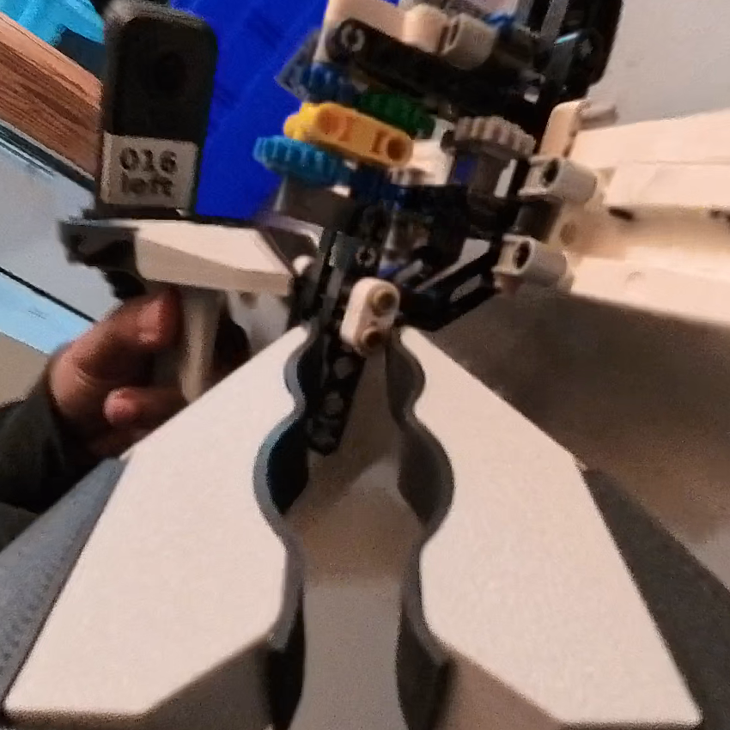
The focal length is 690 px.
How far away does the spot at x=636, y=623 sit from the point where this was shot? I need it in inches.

2.8 inches

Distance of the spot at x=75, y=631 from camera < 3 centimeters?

no

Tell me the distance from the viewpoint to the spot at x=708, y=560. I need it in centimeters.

12.8 centimeters

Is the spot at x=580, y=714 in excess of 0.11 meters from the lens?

no

